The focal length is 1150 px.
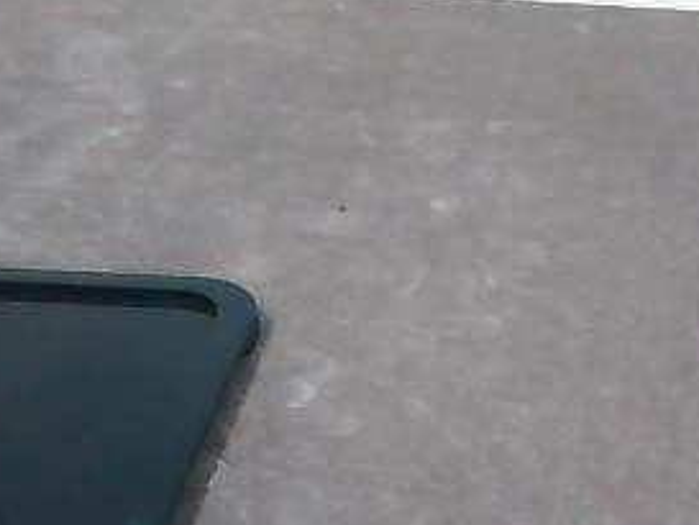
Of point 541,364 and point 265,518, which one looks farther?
point 541,364

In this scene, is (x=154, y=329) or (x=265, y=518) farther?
(x=154, y=329)

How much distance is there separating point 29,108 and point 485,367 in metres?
0.281

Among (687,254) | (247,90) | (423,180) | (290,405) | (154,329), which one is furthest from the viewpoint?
(247,90)

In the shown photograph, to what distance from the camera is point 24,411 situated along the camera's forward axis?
0.343 m

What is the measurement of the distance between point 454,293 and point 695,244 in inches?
3.99

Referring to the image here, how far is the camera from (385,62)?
606 mm

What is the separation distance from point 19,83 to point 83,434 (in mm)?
287

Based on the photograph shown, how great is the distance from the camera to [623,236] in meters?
0.436

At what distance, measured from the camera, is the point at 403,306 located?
0.396 metres

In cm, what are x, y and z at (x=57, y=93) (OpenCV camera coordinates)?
(-13.2, -7.7, 56.6)

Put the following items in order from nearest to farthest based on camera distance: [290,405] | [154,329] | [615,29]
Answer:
[290,405] → [154,329] → [615,29]

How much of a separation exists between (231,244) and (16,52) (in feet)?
0.760

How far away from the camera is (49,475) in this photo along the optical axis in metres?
0.317

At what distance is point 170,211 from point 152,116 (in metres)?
0.094

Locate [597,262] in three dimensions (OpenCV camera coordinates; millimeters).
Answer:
(91, -1, 420)

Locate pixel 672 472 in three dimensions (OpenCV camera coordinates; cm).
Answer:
(9.0, 5.9, 31.3)

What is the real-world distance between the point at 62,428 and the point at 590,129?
29.1 centimetres

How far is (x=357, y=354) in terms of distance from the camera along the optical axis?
1.217 ft

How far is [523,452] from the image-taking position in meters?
0.324

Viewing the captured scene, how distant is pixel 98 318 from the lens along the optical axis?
386 mm

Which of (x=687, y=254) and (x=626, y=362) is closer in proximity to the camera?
(x=626, y=362)

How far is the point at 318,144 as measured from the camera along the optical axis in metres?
0.514
